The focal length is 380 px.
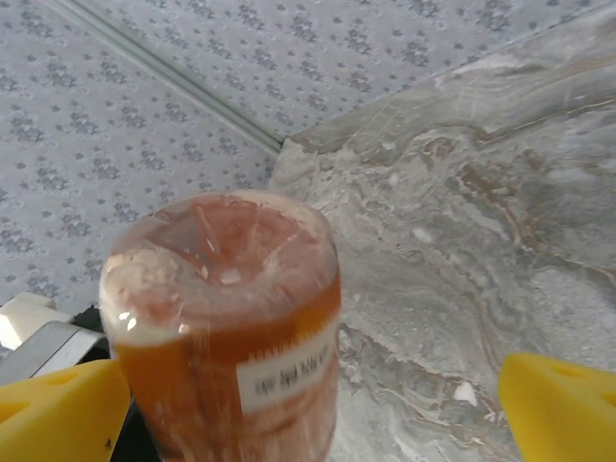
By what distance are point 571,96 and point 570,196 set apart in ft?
0.377

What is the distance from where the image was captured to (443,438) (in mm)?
330

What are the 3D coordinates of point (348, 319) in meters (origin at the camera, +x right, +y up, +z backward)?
(0.051, -0.111, -0.478)

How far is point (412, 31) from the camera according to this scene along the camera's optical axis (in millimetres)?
517

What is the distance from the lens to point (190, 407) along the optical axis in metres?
0.086

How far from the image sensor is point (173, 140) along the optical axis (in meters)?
0.775

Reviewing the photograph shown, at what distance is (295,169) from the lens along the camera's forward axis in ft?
2.486

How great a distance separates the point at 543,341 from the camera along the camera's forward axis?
0.303m

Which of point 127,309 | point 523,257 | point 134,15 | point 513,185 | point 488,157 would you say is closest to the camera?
point 127,309

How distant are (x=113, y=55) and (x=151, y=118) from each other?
5.08 inches

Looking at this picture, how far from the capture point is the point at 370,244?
50.4 centimetres

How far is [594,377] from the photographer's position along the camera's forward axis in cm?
7.5

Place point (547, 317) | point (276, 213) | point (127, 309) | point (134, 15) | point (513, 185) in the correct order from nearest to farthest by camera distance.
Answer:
1. point (127, 309)
2. point (276, 213)
3. point (547, 317)
4. point (513, 185)
5. point (134, 15)

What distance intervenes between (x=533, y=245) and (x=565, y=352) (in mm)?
96

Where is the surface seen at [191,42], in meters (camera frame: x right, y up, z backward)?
(-0.213, 0.344, -0.685)

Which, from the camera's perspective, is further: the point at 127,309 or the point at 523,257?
the point at 523,257

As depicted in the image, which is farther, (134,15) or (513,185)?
(134,15)

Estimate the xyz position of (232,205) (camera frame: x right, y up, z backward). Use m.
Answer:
(-0.022, 0.007, -0.110)

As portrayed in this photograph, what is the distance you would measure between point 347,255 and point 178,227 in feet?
1.446

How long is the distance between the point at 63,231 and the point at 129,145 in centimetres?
19.8

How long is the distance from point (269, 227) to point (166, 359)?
0.042 meters

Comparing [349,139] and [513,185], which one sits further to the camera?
[349,139]

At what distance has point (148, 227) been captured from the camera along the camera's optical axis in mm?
99
